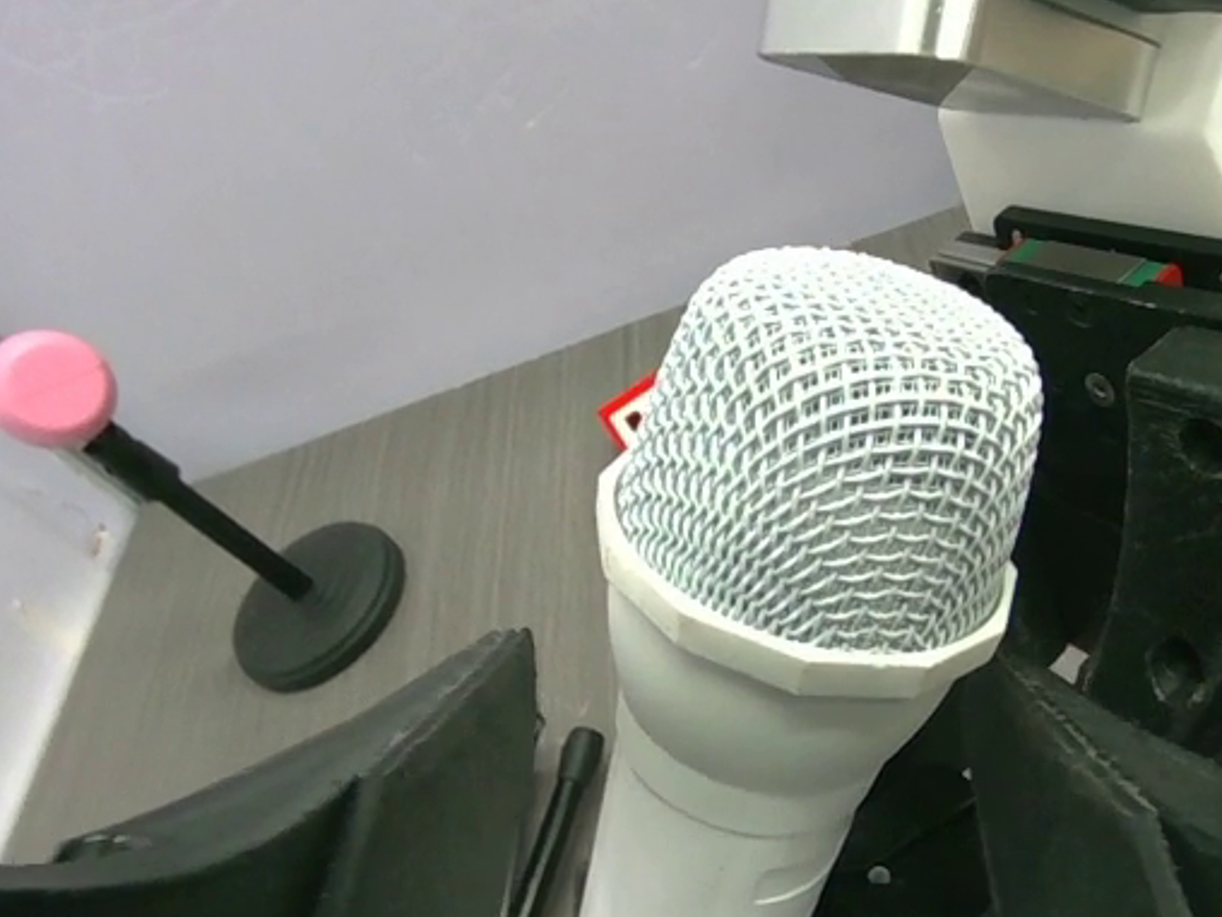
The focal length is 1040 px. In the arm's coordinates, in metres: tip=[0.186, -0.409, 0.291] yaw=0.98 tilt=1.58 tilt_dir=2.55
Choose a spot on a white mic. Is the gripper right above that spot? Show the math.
White mic: at (686, 853)
Going straight down, the gripper lands at: (861, 806)
Offset right in the picture ≈ -0.008 m
Offset up in the picture ≈ -0.028 m
Picture right, in the arm's axes = (cos(yaw), sin(yaw)) = (cos(0.98), sin(0.98)) = (0.557, 0.830)
Picture up, in the arm's axes = (-sin(yaw), cos(yaw)) = (-0.830, 0.557)
Move = offset right * picture right + offset up * picture up = -0.008 * (0.557, 0.830) + (-0.028) * (-0.830, 0.557) = (0.019, -0.022) m
Target = tip + move = (0.186, -0.409) + (0.019, -0.022) = (0.205, -0.431) m
Distance to move = sqrt(0.019^2 + (-0.022)^2) = 0.029 m
Lined up (within 0.02 m)? 0.029 >= 0.02, so no
